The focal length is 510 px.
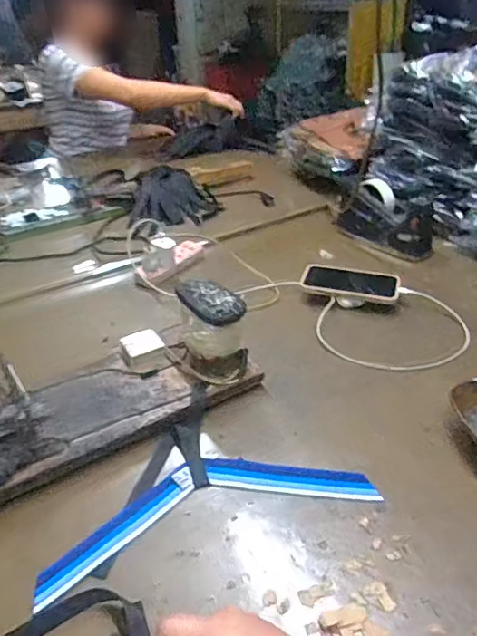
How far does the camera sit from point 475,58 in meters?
0.962

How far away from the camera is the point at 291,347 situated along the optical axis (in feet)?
2.429

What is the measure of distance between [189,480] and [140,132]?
208.6 centimetres

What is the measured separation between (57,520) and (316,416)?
1.008 ft

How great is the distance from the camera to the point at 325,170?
1184 millimetres

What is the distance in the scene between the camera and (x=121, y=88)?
161.7 centimetres

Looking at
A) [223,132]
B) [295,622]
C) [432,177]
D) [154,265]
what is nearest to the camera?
[295,622]

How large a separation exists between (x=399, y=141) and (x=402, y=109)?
6.5 centimetres

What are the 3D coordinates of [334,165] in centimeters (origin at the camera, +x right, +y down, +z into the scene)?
(21.8, -34.8, 115.8)

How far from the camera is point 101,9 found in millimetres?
1770

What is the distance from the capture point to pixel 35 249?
108.0 cm

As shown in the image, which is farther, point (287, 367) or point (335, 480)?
point (287, 367)

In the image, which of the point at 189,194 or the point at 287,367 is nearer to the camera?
the point at 287,367

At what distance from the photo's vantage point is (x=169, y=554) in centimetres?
48.1

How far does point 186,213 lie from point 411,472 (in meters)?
0.803

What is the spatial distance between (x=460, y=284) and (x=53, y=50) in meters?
1.440

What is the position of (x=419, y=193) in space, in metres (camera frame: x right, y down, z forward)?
(0.371, -0.256, 1.043)

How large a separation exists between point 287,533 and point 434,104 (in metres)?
0.814

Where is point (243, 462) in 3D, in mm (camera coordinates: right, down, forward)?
(6, 162, 568)

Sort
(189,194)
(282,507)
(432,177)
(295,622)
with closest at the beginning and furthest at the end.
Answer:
1. (295,622)
2. (282,507)
3. (432,177)
4. (189,194)

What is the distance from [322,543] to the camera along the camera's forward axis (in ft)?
1.580

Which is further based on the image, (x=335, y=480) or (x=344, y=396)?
(x=344, y=396)

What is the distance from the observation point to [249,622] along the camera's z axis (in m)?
0.370
